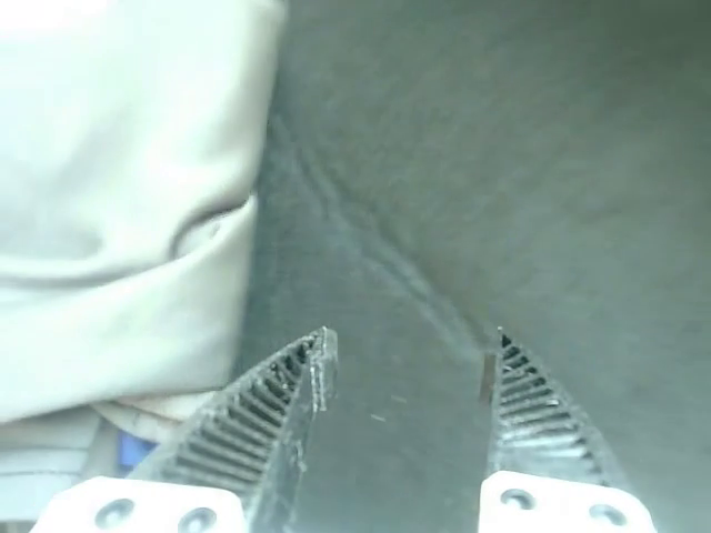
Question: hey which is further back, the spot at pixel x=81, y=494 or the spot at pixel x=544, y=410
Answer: the spot at pixel x=544, y=410

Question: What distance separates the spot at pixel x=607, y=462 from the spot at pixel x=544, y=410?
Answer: 14mm

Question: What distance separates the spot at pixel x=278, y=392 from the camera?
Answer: 104mm

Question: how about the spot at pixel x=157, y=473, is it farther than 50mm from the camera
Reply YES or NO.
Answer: YES

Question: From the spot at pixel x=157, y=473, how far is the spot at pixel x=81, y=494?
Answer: 12mm

